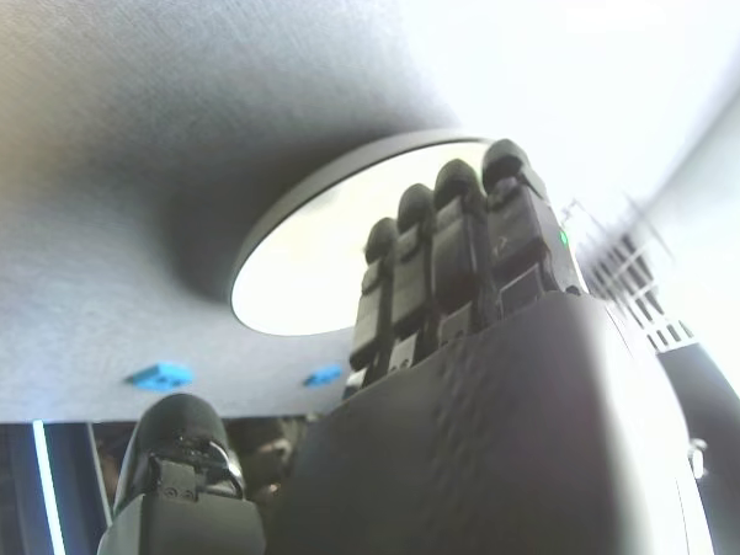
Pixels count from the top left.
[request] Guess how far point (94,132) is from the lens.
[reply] 0.139 meters
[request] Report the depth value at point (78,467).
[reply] 0.535 meters
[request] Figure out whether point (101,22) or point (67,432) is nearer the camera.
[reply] Point (101,22)
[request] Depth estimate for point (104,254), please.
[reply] 0.189 meters
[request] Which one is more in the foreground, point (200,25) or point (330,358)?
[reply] Point (200,25)
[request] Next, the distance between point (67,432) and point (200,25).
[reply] 0.611 meters
